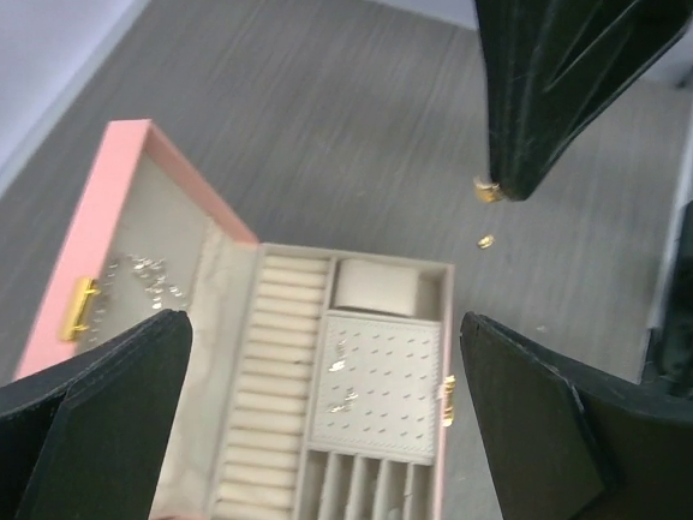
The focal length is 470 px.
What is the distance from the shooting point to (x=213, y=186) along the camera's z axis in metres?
0.528

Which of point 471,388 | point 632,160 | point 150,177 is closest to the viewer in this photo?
point 471,388

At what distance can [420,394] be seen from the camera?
36.9 cm

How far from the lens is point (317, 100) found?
1.879ft

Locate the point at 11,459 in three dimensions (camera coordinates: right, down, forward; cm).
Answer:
(-4.7, 2.8, 6.4)

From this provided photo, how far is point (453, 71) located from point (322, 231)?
0.270 meters

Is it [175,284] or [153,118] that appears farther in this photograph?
[153,118]

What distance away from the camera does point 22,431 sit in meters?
0.066

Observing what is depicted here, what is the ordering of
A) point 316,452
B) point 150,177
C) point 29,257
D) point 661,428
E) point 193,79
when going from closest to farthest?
point 661,428 < point 150,177 < point 316,452 < point 29,257 < point 193,79

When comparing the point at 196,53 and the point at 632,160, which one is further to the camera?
the point at 196,53

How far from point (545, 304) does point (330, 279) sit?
0.226 m

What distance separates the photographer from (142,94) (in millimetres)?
577

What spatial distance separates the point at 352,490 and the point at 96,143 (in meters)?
0.477

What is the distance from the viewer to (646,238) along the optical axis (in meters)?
0.503

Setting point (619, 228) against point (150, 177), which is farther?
point (619, 228)

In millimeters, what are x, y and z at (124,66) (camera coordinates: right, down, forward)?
(-285, -248, 594)

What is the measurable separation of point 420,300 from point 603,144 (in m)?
0.316

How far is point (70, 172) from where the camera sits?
53.5cm

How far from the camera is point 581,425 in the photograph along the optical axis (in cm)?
8.0

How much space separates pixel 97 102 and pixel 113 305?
417mm

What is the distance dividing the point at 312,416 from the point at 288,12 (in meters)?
0.526

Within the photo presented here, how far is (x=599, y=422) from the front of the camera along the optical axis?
0.244ft

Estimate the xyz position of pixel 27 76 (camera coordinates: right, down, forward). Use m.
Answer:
(-0.373, -0.214, 0.536)
